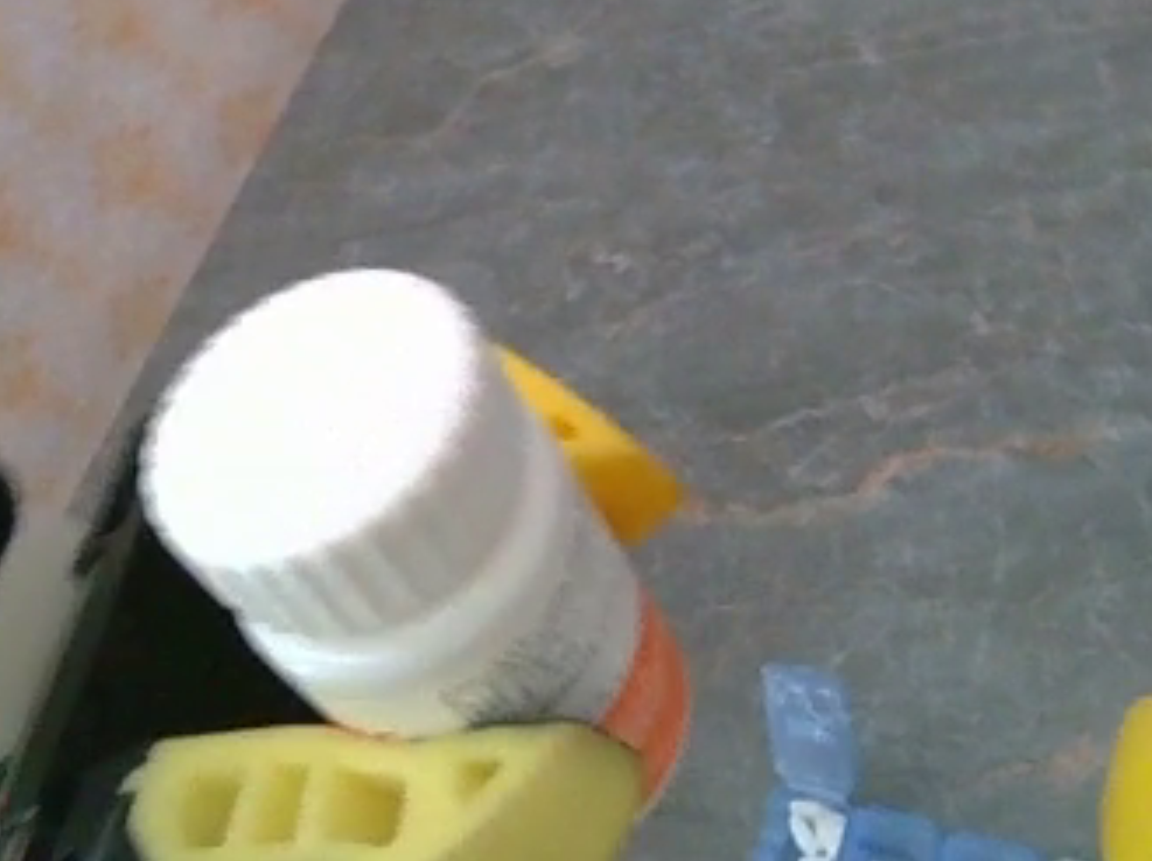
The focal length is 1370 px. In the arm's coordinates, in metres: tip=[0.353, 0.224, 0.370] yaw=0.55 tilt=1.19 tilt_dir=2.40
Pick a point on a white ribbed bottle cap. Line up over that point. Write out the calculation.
White ribbed bottle cap: at (334, 460)
Going straight down, the gripper lands: below the image
Gap right in the image ≈ -0.037 m
Gap up in the image ≈ 0.043 m
Image right, in the arm's axes = (cos(yaw), sin(yaw)) = (cos(0.55), sin(0.55)) = (0.853, 0.523)
Image up, in the arm's axes = (-sin(yaw), cos(yaw)) = (-0.523, 0.853)
Move = gap right × image right + gap up × image up = -0.037 × (0.853, 0.523) + 0.043 × (-0.523, 0.853) = (-0.054, 0.017) m
Target = tip + move = (0.353, 0.224) + (-0.054, 0.017) = (0.299, 0.241) m
Length of the move = √((-0.054)² + 0.017²) = 0.057 m
Already lined up (within 0.02 m)? 0.057 ≥ 0.02, so no
